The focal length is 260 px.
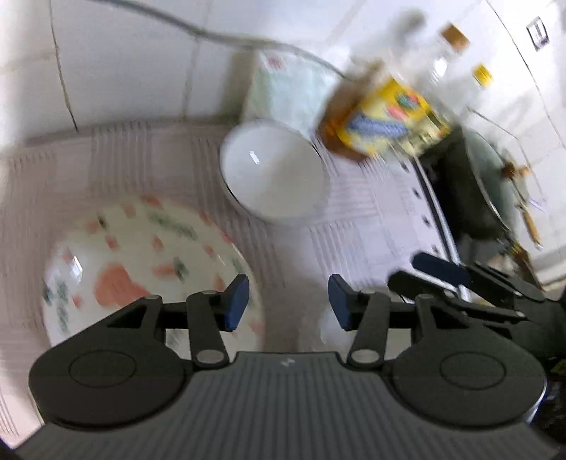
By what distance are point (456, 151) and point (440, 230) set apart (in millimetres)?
193

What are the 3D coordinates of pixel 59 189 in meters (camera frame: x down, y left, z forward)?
(-0.040, 0.269, 0.229)

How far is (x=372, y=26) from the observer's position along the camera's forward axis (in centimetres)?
24.1

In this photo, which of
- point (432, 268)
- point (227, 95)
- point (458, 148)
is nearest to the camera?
point (432, 268)

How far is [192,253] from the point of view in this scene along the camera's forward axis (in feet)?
0.835

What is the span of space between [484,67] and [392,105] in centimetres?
18.5

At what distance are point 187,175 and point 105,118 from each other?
12.8cm

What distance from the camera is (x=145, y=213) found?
0.809 feet

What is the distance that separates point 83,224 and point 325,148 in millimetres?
360

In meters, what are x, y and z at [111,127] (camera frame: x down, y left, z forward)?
(-0.121, 0.219, 0.268)

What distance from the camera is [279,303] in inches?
11.94

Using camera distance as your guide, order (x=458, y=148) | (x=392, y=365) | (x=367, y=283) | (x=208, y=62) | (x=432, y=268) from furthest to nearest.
(x=458, y=148)
(x=367, y=283)
(x=208, y=62)
(x=432, y=268)
(x=392, y=365)

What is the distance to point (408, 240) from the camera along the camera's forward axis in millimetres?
433

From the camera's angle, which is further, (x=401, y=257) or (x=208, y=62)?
(x=401, y=257)

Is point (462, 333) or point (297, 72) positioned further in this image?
point (297, 72)

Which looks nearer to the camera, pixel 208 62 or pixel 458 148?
pixel 208 62

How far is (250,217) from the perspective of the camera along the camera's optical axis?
0.321 meters

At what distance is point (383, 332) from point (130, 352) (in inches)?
2.82

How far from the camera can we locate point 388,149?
0.446 m

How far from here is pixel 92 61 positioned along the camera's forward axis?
15.8 cm

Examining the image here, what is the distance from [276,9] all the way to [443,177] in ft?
1.707

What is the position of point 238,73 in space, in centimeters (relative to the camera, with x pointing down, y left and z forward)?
(-17.9, 5.5, 27.7)

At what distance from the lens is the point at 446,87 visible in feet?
1.058
